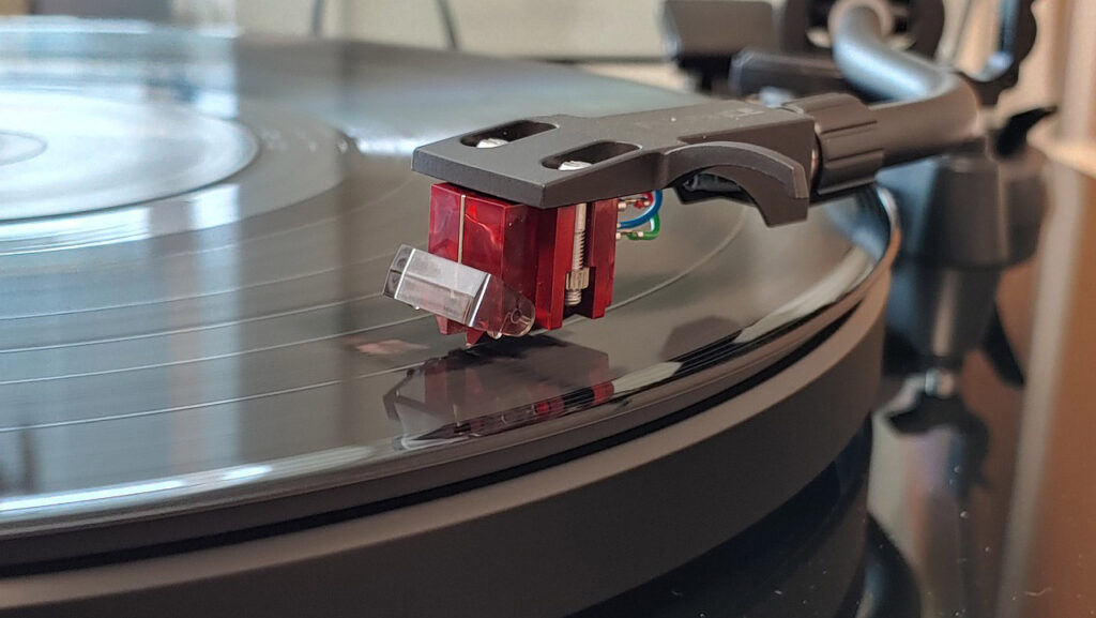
camera-to-red cartridge at 529,252 distance: 8 in.
camera depth of the surface at 719,388: 8 in.
more remote of the silver screw at 578,249 and the surface at 1079,418: The surface at 1079,418.
the surface at 481,401 depth value: 8 in.
lens-to-surface at 573,500 distance: 7 in.
